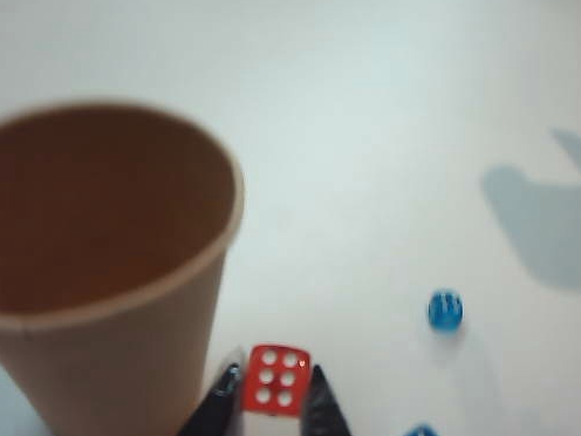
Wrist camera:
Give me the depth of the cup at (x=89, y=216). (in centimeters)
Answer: I'd estimate 17.2 centimeters.
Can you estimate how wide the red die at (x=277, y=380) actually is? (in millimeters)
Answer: Approximately 11 millimeters.
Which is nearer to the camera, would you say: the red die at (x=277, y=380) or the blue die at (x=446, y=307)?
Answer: The red die, by the look of it.
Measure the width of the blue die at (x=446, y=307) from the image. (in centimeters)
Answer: 1.3 centimeters wide.
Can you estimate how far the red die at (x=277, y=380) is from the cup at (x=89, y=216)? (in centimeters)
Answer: approx 10.6 centimeters
